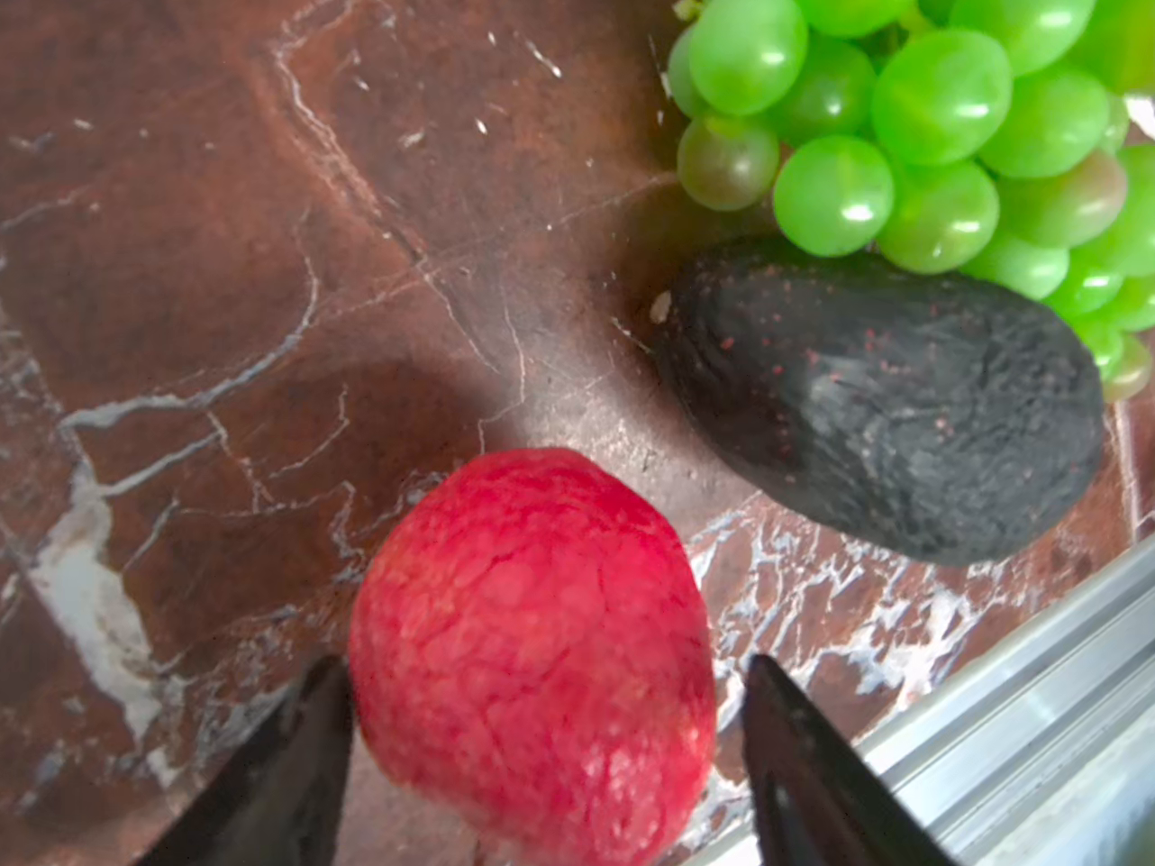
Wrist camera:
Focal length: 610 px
I'm curious how wide the small round red fake apple seen at (x=531, y=660) is. Roughly is fine. Reply in plain English.
Looks like 54 mm.
Estimate the real-world distance between the red-brown marble counter seen at (x=58, y=182) and the dark blackish-green avocado seen at (x=891, y=407). Roughly is fine. Reply in plain English.
They're about 134 mm apart.
What's the z-distance of the dark blackish-green avocado seen at (x=891, y=407) from the camera? Roughly is fine. Reply in plain English.
About 99 mm from the camera.
